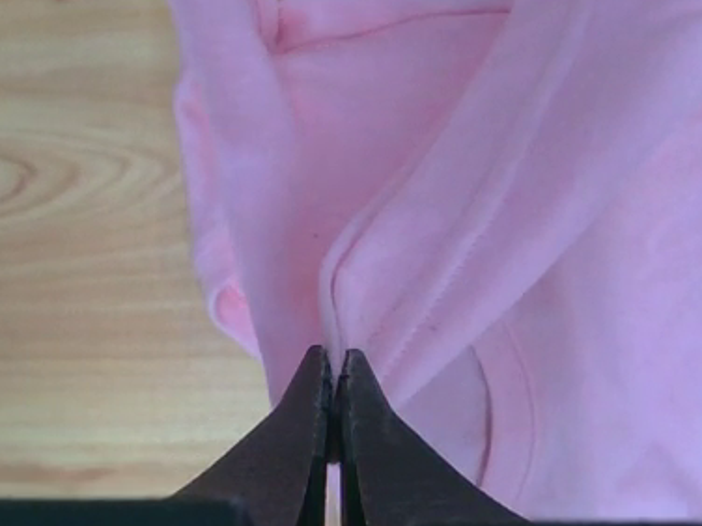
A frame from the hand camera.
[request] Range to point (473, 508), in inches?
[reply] 3.0 inches.
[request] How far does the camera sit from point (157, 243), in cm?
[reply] 27.6 centimeters.
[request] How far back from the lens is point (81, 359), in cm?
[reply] 28.6 centimeters.
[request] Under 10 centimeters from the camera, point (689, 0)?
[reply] No.
